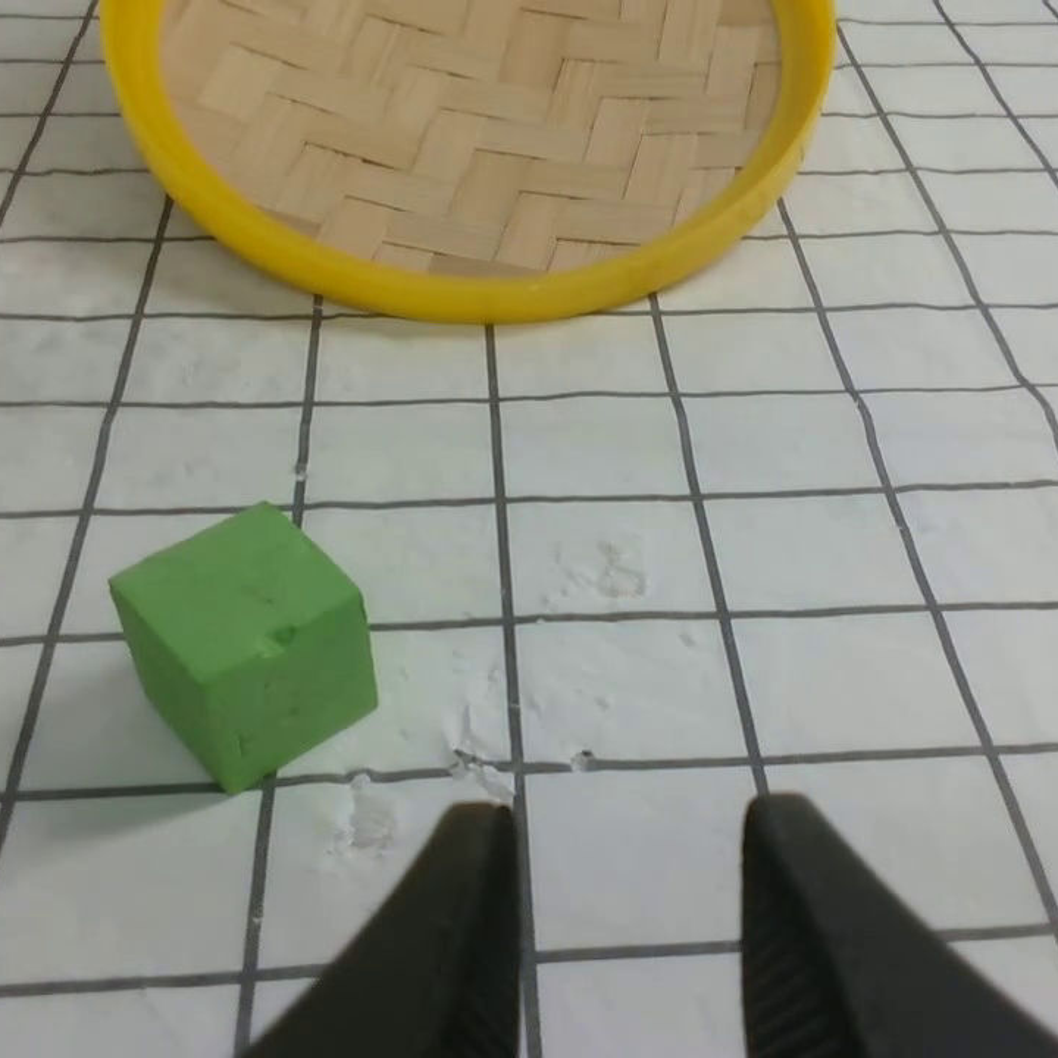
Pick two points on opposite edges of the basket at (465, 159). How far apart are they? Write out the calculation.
True size ≈ 18.8 cm
Edges: (149, 161), (798, 161)
Apparent size = 798 - 149 = 649 px
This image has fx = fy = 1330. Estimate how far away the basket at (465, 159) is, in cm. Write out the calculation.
Depth = focal length · true size / apparent size = 1330 · 18.8 / 649 = 38.5 cm
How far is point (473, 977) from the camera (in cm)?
8.7
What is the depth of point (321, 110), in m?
0.415
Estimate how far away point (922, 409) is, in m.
0.353
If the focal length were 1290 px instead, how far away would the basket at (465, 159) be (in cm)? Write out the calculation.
Depth = focal length · true size / apparent size = 1290 · 18.8 / 649 = 37.4 cm
